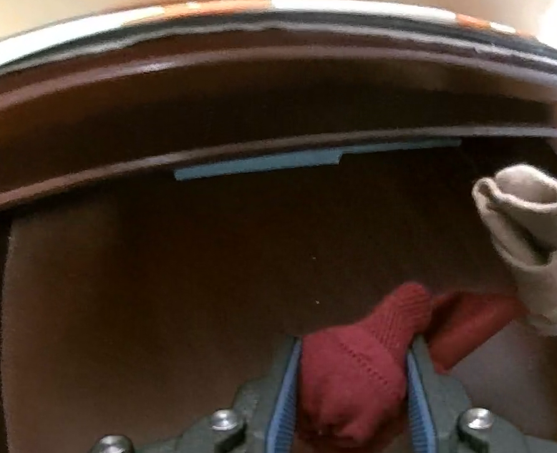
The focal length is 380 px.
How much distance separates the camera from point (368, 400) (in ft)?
0.308

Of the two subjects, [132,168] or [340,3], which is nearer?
[340,3]

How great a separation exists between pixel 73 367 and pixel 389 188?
0.838 feet

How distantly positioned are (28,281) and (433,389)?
243mm

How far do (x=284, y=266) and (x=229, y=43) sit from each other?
15.4cm

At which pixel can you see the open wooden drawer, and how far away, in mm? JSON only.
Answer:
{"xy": [126, 298], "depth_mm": 214}

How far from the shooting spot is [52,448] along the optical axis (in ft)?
0.500

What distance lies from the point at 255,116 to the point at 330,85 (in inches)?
1.16

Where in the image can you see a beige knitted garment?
[543, 236]

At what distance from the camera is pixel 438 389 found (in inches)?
3.24

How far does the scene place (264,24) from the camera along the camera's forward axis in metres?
0.113

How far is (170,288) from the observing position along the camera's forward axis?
221 millimetres

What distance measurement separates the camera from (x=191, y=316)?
211 mm

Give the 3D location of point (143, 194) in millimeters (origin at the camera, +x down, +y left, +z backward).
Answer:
(-23, 98, -261)

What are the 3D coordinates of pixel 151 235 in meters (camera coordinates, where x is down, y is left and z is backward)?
(0.005, 0.084, -0.242)

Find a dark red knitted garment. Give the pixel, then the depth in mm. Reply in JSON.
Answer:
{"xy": [356, 374], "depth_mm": 98}

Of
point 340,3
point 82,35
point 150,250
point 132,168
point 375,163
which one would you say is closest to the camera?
point 82,35

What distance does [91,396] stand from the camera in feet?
0.575

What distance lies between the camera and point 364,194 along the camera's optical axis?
0.281m

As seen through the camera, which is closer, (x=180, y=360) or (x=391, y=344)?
(x=391, y=344)
